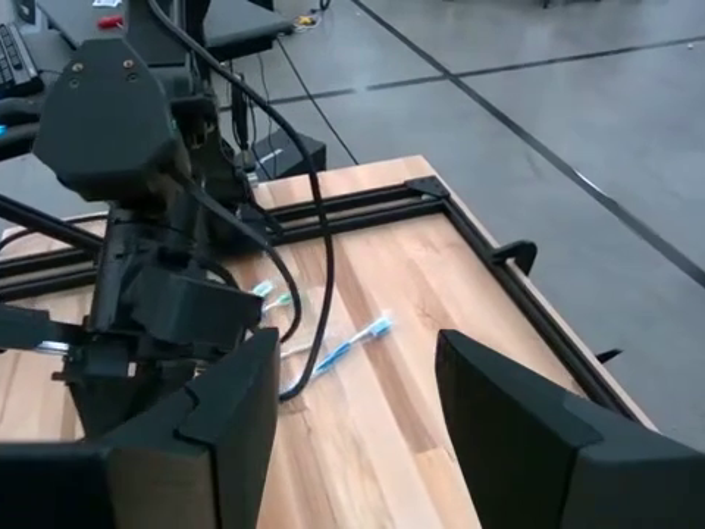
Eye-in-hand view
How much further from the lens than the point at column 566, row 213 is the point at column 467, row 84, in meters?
1.04
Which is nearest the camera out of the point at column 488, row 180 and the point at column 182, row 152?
point at column 182, row 152
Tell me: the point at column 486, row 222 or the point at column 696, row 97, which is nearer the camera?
point at column 486, row 222
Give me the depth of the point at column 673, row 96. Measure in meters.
3.28
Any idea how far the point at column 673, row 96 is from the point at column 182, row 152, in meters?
3.88
